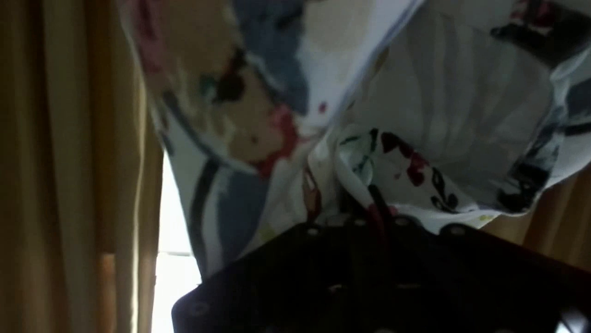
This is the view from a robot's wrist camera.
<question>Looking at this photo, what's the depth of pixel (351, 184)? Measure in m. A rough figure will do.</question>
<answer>0.15</answer>
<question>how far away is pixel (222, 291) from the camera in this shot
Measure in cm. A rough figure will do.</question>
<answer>9</answer>
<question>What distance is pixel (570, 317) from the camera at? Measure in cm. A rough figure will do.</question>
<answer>9</answer>
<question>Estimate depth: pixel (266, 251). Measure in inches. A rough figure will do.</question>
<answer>4</answer>
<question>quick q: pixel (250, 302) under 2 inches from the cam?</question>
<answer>no</answer>
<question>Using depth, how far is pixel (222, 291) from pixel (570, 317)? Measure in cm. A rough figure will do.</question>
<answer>9</answer>
